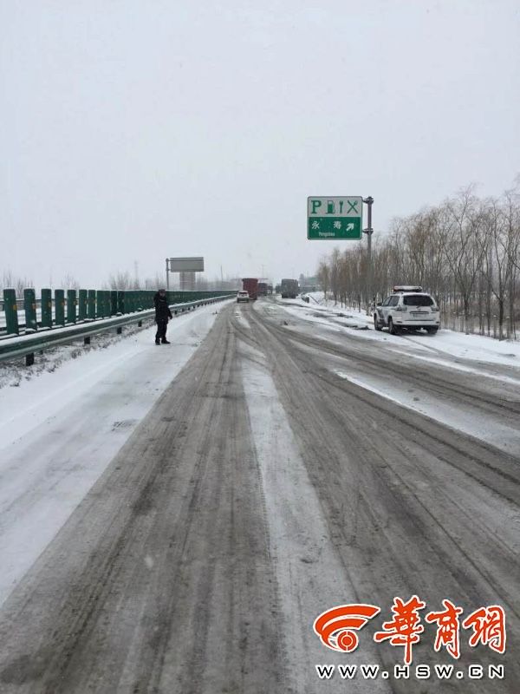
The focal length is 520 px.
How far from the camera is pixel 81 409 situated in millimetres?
7707

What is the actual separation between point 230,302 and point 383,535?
7406 cm

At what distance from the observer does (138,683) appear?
2.31 metres

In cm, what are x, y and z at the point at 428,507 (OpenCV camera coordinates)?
(135, 128, 416)

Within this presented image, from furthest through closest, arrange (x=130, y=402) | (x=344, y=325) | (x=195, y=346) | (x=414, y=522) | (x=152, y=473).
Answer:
(x=344, y=325)
(x=195, y=346)
(x=130, y=402)
(x=152, y=473)
(x=414, y=522)

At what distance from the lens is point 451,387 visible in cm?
982

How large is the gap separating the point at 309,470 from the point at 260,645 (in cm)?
254

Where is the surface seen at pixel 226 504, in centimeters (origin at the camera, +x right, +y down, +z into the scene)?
(-27, 128, 424)

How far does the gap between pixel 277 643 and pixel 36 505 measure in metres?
2.50

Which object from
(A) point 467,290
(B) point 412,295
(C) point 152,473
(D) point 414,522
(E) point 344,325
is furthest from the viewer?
(A) point 467,290

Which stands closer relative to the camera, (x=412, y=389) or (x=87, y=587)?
(x=87, y=587)

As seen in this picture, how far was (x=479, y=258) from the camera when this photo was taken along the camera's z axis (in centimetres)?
3781

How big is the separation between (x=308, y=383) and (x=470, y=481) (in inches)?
212

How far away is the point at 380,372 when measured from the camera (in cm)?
1162

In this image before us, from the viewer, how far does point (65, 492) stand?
14.7 ft

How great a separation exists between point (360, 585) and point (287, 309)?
1872 inches

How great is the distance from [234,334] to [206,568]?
18.2m

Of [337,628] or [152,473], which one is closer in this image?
[337,628]

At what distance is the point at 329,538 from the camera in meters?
3.64

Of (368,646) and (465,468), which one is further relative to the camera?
(465,468)

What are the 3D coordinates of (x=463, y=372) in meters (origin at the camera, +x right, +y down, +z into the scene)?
(4.58, 0.58, 11.76)

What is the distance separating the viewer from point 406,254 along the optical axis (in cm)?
4791

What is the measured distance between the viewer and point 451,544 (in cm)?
355
